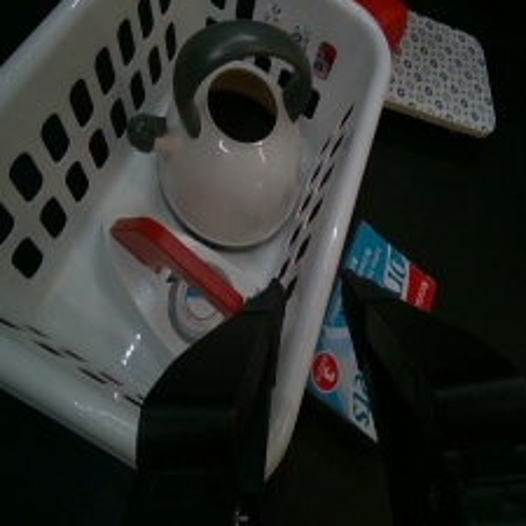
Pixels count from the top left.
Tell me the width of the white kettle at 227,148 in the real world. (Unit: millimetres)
Roughly 102 millimetres

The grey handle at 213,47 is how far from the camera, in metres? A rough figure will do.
Roughly 0.22 metres

